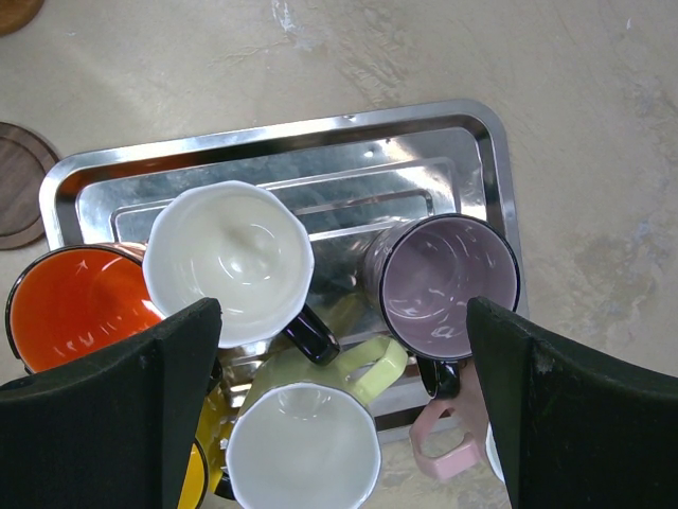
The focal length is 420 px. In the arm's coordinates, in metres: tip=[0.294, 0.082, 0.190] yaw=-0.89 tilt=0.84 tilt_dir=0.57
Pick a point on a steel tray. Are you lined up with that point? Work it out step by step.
Steel tray: at (358, 174)
Where the gripper would land if it went straight down: (317, 267)
Gap right in the image: about 0.033 m
Gap up in the image: about 0.072 m
Image right, in the arm's axes = (cos(yaw), sin(yaw)) = (cos(-0.89), sin(-0.89)) = (0.629, -0.777)
Image up, in the arm's axes = (-sin(yaw), cos(yaw)) = (0.777, 0.629)
Move = gap right * image right + gap up * image up = 0.033 * (0.629, -0.777) + 0.072 * (0.777, 0.629) = (0.077, 0.020) m
Goal = tip + move = (0.294, 0.082) + (0.077, 0.020) = (0.371, 0.102) m
Length of the move = sqrt(0.077^2 + 0.020^2) = 0.080 m
Lined up (within 0.02 m)? 0.080 >= 0.02, so no
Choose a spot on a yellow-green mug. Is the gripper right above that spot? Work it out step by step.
Yellow-green mug: at (302, 450)
Where the gripper would land if it went straight down: (317, 267)
Gap right in the image: about -0.014 m
Gap up in the image: about -0.113 m
Image right, in the arm's axes = (cos(yaw), sin(yaw)) = (cos(-0.89), sin(-0.89)) = (0.629, -0.777)
Image up, in the arm's axes = (-sin(yaw), cos(yaw)) = (0.777, 0.629)
Move = gap right * image right + gap up * image up = -0.014 * (0.629, -0.777) + (-0.113) * (0.777, 0.629) = (-0.097, -0.060) m
Goal = tip + move = (0.294, 0.082) + (-0.097, -0.060) = (0.197, 0.022) m
Length of the move = sqrt((-0.097)^2 + (-0.060)^2) = 0.114 m
Lined up (within 0.02 m)? 0.114 >= 0.02, so no
